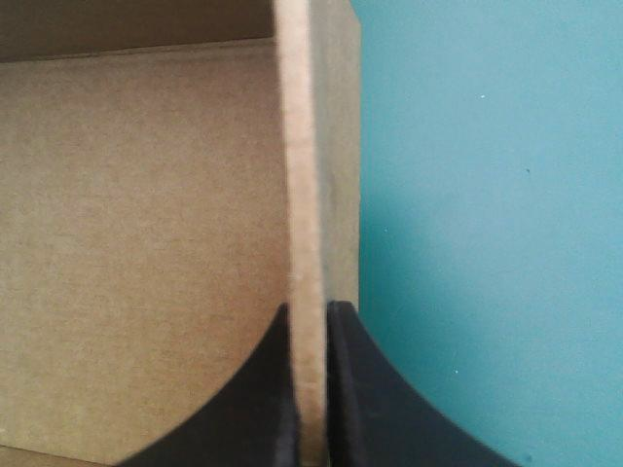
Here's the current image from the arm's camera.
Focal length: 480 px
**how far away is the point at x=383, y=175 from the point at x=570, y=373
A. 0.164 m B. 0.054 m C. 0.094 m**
A

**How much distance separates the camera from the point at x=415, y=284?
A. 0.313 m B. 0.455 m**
A

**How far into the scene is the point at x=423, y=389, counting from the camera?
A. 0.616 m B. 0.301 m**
B

